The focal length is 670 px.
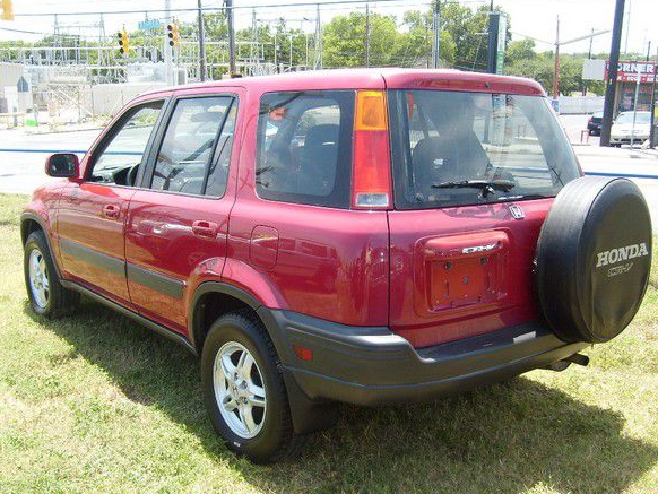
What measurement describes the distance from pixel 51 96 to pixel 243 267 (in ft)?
169

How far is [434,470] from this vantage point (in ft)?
10.9

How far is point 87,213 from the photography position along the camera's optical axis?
4736 mm

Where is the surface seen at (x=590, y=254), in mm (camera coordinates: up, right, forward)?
(-37, 1214, 3109)

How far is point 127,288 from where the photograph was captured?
440cm

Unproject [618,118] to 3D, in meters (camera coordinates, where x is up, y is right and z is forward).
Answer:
(6.33, 14.26, 33.05)

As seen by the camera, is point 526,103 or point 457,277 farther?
point 526,103

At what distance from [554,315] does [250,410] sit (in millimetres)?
1586

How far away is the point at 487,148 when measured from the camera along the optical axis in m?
3.39

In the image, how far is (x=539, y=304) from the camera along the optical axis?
3.26 m

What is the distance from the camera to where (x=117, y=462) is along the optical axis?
3.45 m

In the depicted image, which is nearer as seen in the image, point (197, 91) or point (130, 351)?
point (197, 91)

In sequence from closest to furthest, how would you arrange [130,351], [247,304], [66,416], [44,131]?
1. [247,304]
2. [66,416]
3. [130,351]
4. [44,131]

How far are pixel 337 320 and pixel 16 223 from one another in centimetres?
868

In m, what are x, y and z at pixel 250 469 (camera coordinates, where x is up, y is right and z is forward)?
(-1.13, -0.40, 3.38)

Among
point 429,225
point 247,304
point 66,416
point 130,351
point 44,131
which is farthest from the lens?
point 44,131

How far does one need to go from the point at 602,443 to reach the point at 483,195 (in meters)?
1.56

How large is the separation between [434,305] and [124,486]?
174 centimetres

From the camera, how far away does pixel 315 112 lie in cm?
316

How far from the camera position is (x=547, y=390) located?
14.1ft

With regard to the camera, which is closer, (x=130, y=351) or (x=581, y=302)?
(x=581, y=302)

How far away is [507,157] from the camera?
3.47m

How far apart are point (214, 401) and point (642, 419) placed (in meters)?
2.47
